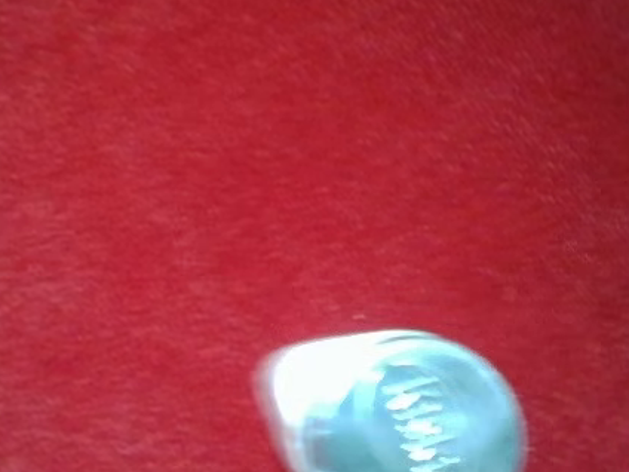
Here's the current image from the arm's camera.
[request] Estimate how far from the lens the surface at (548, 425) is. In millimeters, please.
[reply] 225 mm
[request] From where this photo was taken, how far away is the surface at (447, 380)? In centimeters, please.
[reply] 14 cm
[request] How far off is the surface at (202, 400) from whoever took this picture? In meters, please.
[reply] 0.21 m
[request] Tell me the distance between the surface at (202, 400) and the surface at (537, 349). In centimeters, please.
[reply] 8 cm
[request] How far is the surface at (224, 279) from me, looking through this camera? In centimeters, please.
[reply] 22 cm
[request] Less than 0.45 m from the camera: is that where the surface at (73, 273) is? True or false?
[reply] True
